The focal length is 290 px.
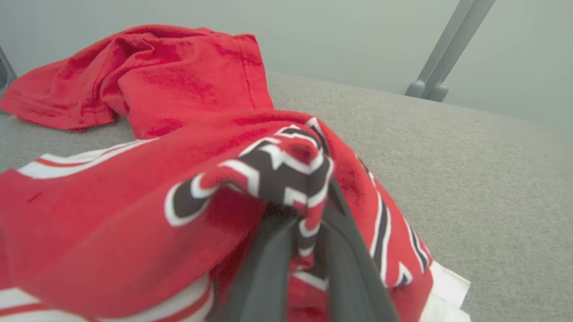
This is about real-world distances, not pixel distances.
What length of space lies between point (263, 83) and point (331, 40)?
40.5 centimetres

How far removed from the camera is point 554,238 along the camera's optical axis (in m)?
0.242

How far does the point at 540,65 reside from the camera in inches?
24.53

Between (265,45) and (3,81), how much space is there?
24.97 inches

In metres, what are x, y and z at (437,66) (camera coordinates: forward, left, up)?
(0.643, -0.350, 0.220)

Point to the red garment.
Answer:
(99, 237)

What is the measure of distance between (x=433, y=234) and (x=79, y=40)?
0.766 metres

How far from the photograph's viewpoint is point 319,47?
24.33 inches

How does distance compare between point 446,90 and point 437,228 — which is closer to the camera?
point 437,228

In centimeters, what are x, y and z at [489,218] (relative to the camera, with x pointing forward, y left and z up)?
(24.6, -18.1, -5.1)

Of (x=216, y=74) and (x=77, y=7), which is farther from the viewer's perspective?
(x=77, y=7)

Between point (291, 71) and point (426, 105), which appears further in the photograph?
point (291, 71)

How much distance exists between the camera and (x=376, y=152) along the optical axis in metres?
0.280

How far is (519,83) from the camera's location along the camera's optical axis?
2.171 ft

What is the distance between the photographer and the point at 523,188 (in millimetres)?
278

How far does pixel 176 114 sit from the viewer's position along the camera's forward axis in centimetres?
22.1

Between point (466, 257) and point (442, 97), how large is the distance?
580mm

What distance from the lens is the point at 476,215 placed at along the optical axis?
24.5cm
